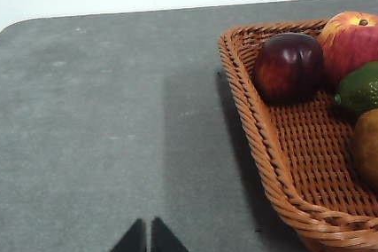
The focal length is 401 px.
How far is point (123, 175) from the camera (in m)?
0.330
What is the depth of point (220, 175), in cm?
32.0
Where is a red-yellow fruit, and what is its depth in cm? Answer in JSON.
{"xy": [359, 44], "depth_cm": 34.8}
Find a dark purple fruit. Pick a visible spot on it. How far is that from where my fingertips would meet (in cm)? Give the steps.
Where the fingertips would meet: at (152, 230), depth ≈ 12.3 cm
Dark purple fruit: at (289, 66), depth ≈ 35.2 cm
Ahead = object depth - fingertip depth = 35.2 - 12.3 = 22.9 cm
Right of the fingertips ≈ 12.1 cm
Down from the fingertips ≈ -8.8 cm
Distance = √(ahead² + right² + down²) = √(22.9² + 12.1² + (-8.8)²) = 27.4 cm
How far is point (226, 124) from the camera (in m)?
0.383
